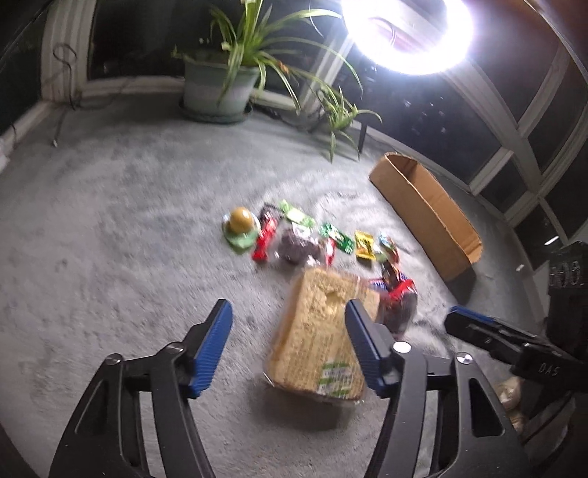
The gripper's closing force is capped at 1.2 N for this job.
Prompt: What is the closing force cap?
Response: 1.2 N

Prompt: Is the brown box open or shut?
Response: The brown box is open.

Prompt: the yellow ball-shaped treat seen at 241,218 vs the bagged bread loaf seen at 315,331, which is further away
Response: The yellow ball-shaped treat

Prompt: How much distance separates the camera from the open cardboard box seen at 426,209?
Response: 32.8 cm

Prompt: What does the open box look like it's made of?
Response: It looks like it's made of brown cardboard.

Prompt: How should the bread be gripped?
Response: Gently, so it isn't squashed.

